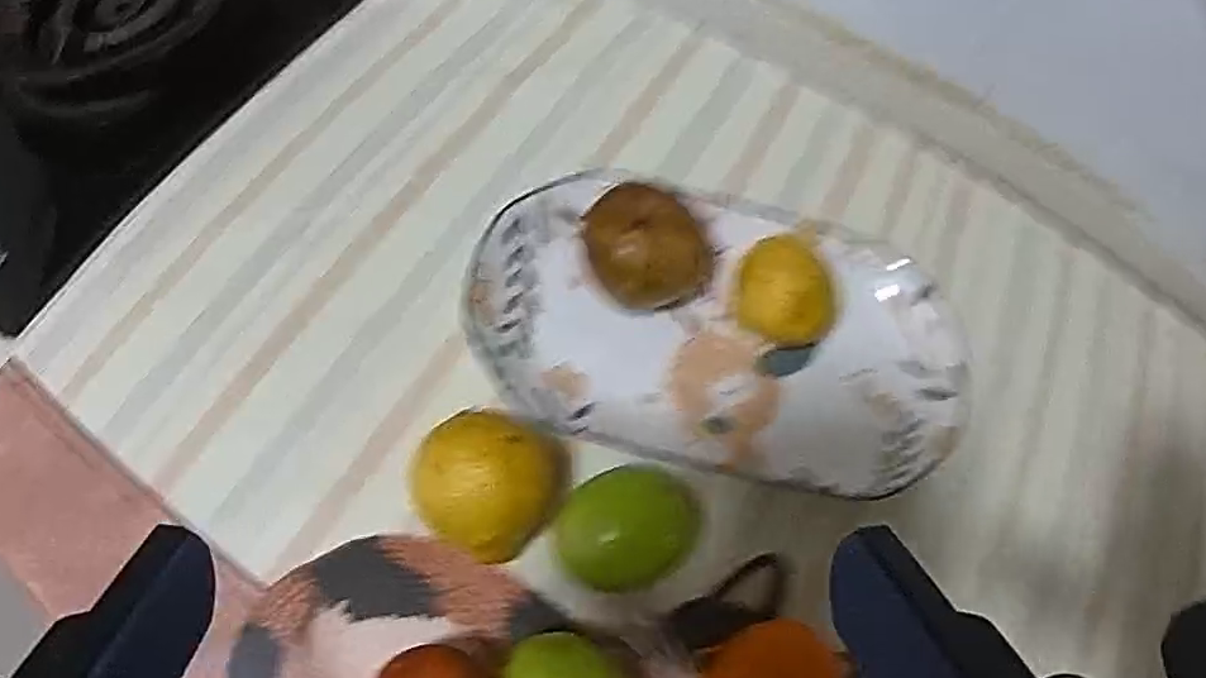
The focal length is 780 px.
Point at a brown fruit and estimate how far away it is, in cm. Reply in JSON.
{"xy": [644, 243], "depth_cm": 37.0}
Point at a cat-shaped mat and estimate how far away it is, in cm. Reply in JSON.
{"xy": [311, 622], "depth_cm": 33.5}
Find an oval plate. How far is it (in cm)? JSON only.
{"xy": [842, 435], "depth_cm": 37.9}
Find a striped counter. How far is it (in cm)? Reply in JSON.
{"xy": [956, 206], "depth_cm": 47.0}
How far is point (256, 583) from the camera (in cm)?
34.3
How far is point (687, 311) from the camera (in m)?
0.415
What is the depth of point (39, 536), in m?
0.345
